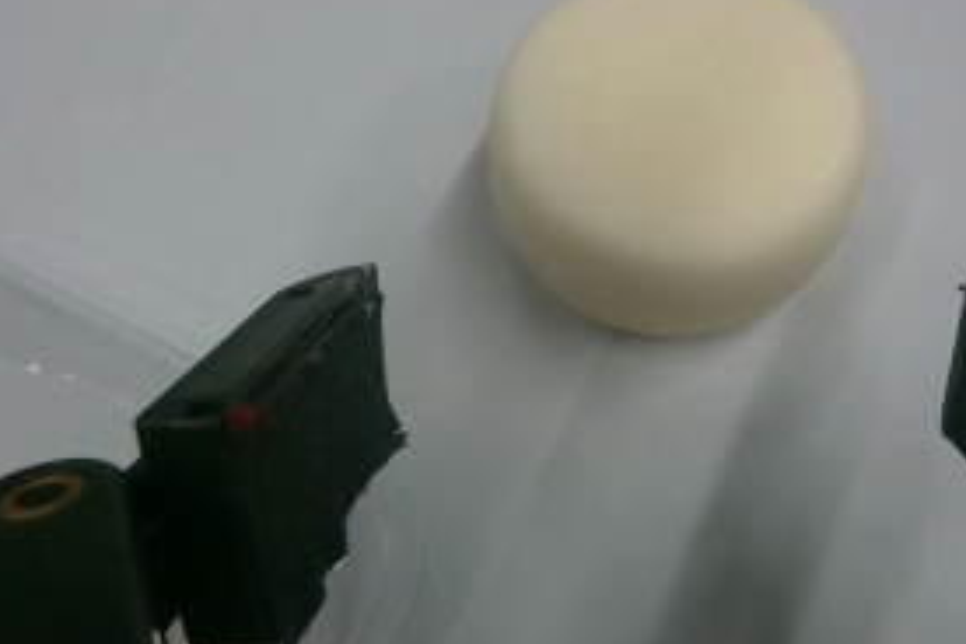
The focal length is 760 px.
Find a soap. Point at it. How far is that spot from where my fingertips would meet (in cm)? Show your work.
Where the fingertips would meet: pixel (663, 341), depth ≈ 11.4 cm
Soap: pixel (680, 141), depth ≈ 12.1 cm
Ahead = object depth - fingertip depth = 12.1 - 11.4 = 0.7 cm
Right of the fingertips ≈ 0.3 cm
Down from the fingertips ≈ -3.1 cm
Total distance = sqrt(ahead^2 + right^2 + down^2) = sqrt(0.7^2 + 0.3^2 + (-3.1)^2) = 3.2 cm
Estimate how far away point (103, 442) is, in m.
0.14
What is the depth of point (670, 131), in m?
0.12
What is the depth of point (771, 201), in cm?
11.8
